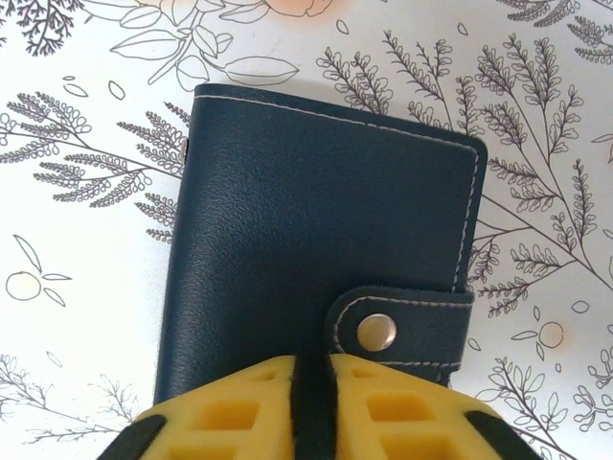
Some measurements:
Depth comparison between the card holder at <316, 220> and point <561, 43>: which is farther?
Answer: Point <561, 43> is farther.
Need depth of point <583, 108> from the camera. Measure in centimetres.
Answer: Maybe 12.1cm.
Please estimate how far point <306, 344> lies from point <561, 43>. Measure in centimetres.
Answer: Roughly 12.3cm.
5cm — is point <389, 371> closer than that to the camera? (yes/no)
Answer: No.
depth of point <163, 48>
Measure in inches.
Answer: Roughly 4.0in.
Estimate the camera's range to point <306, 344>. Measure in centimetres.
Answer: 9.7cm.
